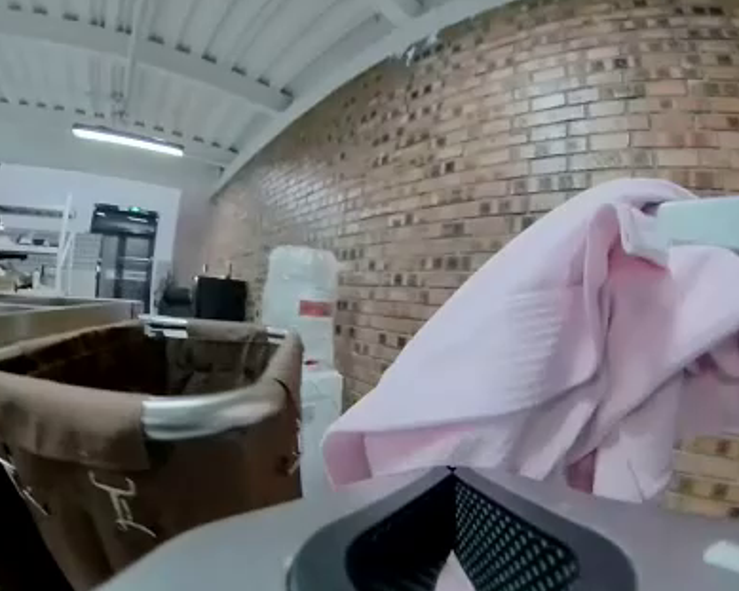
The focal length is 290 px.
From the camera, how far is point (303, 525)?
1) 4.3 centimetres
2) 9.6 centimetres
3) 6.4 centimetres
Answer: 3) 6.4 centimetres
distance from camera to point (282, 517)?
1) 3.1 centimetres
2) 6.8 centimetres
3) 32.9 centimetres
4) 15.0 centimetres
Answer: 2) 6.8 centimetres
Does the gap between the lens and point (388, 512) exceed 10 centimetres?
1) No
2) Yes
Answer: 1) No
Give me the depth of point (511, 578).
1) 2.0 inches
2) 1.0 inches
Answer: 1) 2.0 inches
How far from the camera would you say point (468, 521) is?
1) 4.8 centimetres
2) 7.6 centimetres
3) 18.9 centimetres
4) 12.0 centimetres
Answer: 2) 7.6 centimetres
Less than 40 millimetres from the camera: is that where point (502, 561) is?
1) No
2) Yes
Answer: 1) No
